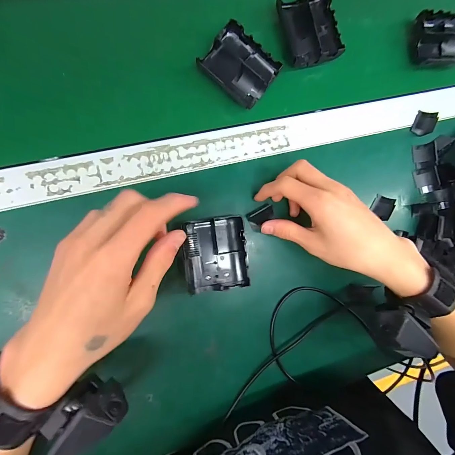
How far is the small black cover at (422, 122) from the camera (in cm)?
34.5
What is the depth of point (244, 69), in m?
0.290
